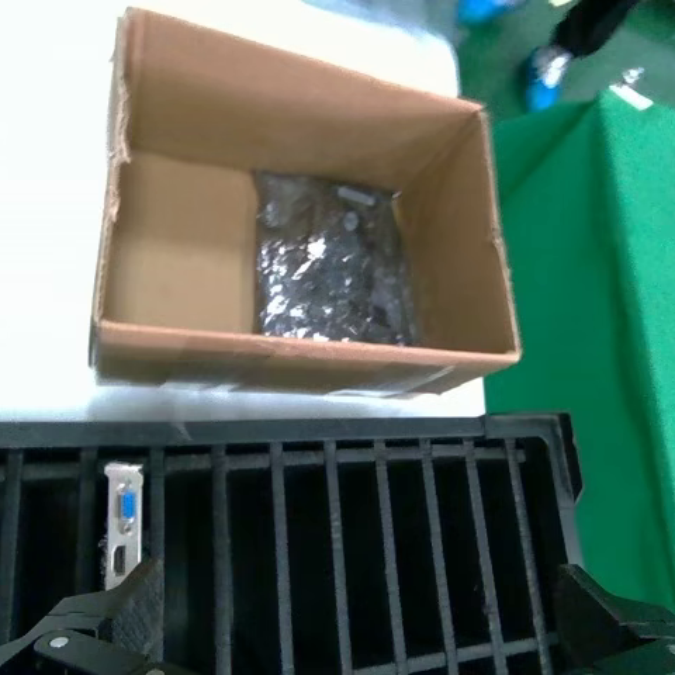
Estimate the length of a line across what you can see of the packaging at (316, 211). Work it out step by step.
Physical size ≈ 26.9 cm
Edge pixels: (301, 390), (329, 65)
Size in the image = √((329 − 301)² + (390 − 65)²) = 326 px
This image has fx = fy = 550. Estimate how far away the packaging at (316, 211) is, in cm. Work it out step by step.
Distance from the camera = focal length × physical size ÷ size in the image = 550 × 26.9 ÷ 326 = 45.4 cm
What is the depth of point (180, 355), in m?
0.36
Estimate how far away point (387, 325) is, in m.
0.55
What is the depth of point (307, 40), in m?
0.66
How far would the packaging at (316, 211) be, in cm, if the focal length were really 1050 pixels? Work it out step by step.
Distance from the camera = focal length × physical size ÷ size in the image = 1050 × 26.9 ÷ 326 = 86.6 cm
